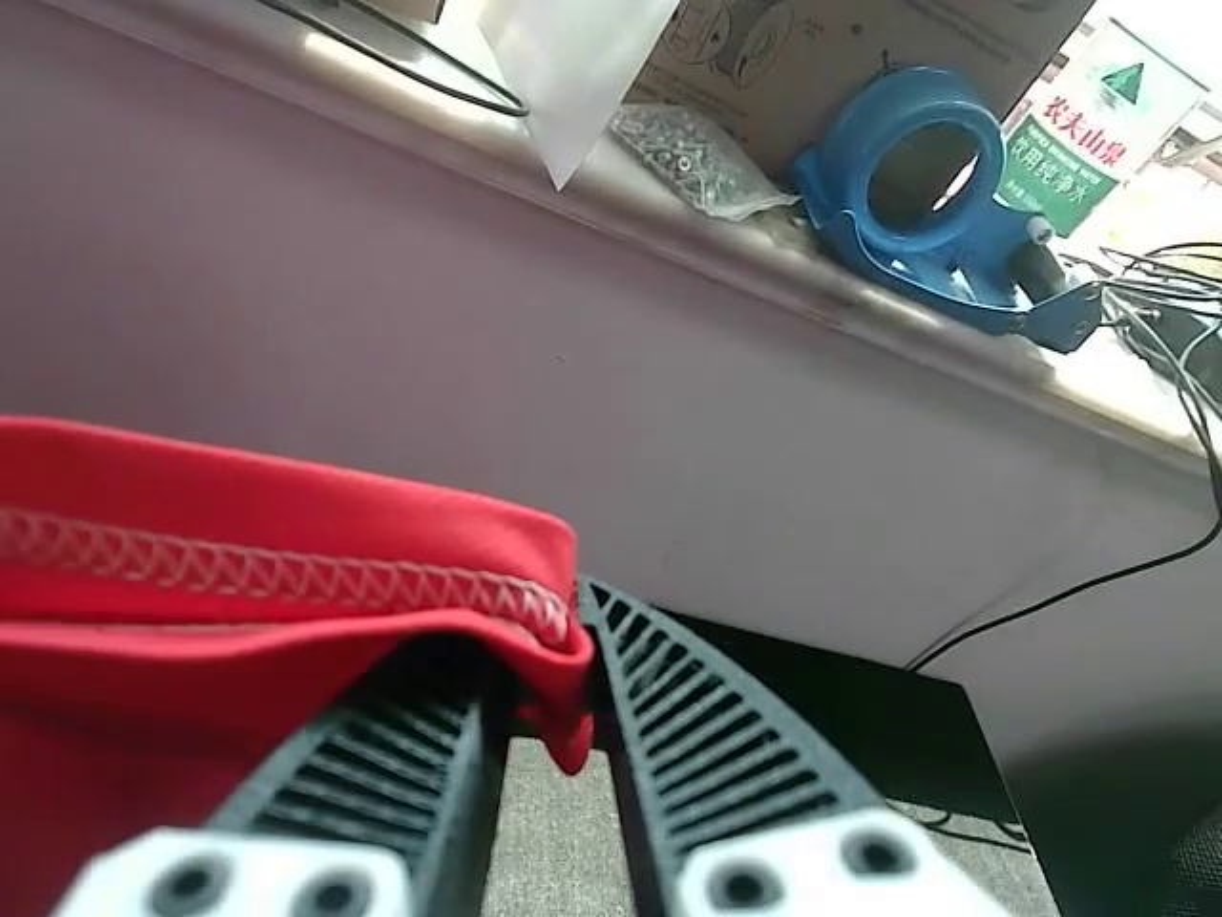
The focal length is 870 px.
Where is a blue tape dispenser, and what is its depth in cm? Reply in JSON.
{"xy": [978, 262], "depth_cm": 40.3}
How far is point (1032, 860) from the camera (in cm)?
53.5
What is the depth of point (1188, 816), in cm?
71.6
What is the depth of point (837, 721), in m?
0.558
